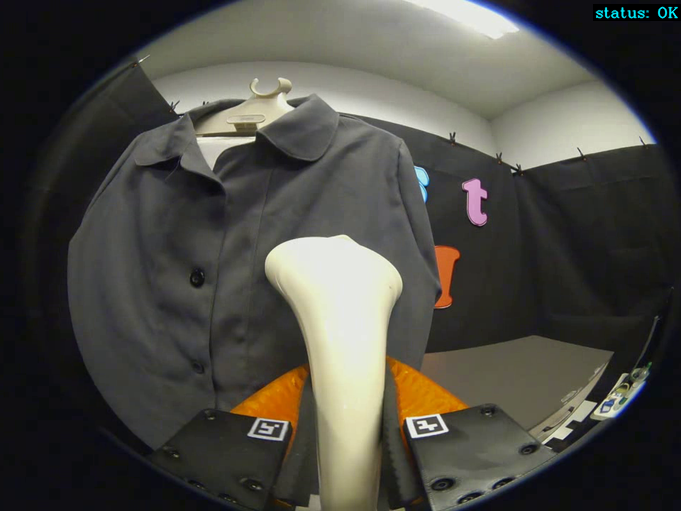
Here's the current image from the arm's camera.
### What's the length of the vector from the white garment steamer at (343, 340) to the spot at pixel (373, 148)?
about 10.0 inches

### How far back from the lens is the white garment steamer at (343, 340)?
about 4.4 inches

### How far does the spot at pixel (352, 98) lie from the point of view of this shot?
about 60.1 inches

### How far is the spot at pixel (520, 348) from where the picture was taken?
about 16.4 inches

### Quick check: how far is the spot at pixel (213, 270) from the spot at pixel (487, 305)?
about 49.7 inches

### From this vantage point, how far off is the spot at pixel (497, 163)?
about 45.4 inches

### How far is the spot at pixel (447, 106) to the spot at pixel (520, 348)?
about 99.0 inches

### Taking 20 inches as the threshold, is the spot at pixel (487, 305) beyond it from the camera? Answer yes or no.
yes

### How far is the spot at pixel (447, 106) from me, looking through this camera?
about 68.0 inches

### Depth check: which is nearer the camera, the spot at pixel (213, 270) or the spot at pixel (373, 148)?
the spot at pixel (213, 270)

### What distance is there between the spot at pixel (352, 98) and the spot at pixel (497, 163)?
about 51.2 inches

